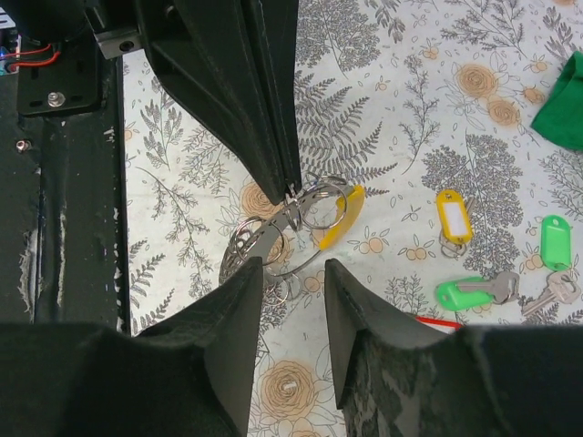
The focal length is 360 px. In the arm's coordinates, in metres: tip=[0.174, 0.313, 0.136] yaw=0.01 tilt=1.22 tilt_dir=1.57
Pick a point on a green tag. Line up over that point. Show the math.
Green tag: pixel (556, 229)
Spot straight below the gripper: (291, 305)
Error right in the picture ≈ 0.218 m
Error up in the picture ≈ 0.060 m
Picture right, in the arm's axes = (cos(yaw), sin(yaw)) = (cos(0.01), sin(0.01)) = (1.000, 0.010)
Picture up, in the arm's axes = (-sin(yaw), cos(yaw)) = (-0.010, 1.000)
Move = error right × picture right + error up × picture up = 0.218 × (1.000, 0.010) + 0.060 × (-0.010, 1.000) = (0.217, 0.062) m
New position = tip + move = (0.174, 0.313) + (0.217, 0.062) = (0.391, 0.375) m
Length of the move = √(0.217² + 0.062²) = 0.226 m
Lined up before moving (within 0.02 m)? 0.226 ≥ 0.02, so no
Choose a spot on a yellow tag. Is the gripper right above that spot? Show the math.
Yellow tag: pixel (452, 211)
Spot straight below the gripper: (291, 305)
Error right in the picture ≈ 0.132 m
Error up in the picture ≈ 0.075 m
Picture right, in the arm's axes = (cos(yaw), sin(yaw)) = (cos(0.01), sin(0.01)) = (1.000, 0.010)
Picture up, in the arm's axes = (-sin(yaw), cos(yaw)) = (-0.010, 1.000)
Move = error right × picture right + error up × picture up = 0.132 × (1.000, 0.010) + 0.075 × (-0.010, 1.000) = (0.131, 0.076) m
New position = tip + move = (0.174, 0.313) + (0.131, 0.076) = (0.305, 0.389) m
Length of the move = √(0.131² + 0.076²) = 0.151 m
Lined up (within 0.02 m)? 0.151 ≥ 0.02, so no
